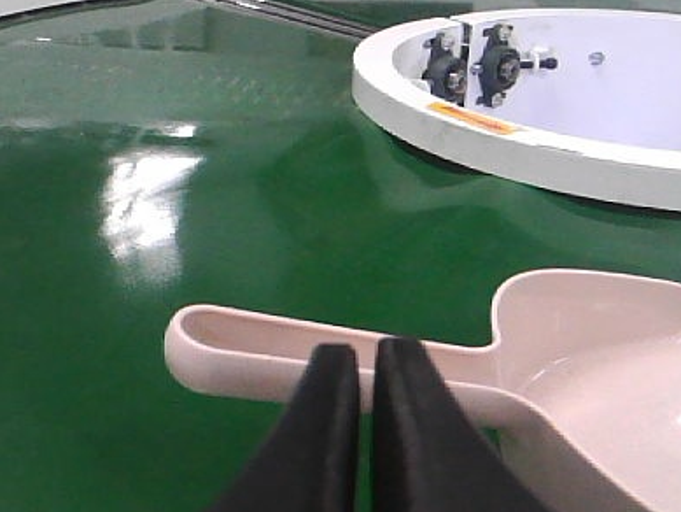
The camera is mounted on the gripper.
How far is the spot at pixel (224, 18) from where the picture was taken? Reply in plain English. Its depth is about 1.157 metres.
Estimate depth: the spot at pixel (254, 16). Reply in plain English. The spot at pixel (254, 16) sits about 1.177 metres away.
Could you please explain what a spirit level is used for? A spirit level is used to check whether a surface is perfectly horizontal or vertical.
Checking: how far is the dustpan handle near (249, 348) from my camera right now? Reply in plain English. Around 0.289 metres.
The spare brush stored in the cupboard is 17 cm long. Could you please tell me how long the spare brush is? 17 cm
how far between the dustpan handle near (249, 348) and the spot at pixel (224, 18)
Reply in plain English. Straight line: 0.946 metres.
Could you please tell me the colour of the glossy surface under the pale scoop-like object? Dark green
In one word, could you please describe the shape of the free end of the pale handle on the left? Rounded
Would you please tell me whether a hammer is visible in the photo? No, there is no hammer visible in the photo.
